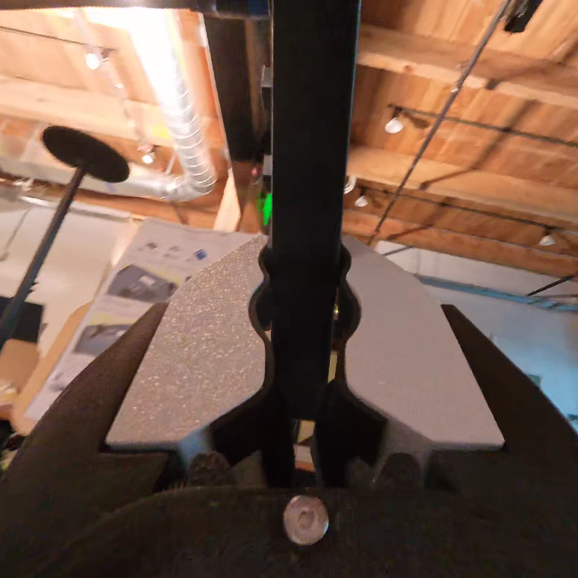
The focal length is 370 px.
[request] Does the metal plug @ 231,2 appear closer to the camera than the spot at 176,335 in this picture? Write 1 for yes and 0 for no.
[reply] 0
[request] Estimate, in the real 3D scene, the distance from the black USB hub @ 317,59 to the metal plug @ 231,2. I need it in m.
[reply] 0.067 metres
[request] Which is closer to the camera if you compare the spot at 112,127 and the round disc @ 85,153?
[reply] the round disc @ 85,153
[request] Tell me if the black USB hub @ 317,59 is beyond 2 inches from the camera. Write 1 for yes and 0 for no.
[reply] 1
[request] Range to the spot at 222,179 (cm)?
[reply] 418.6 centimetres
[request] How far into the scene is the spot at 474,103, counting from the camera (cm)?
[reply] 282.1 centimetres
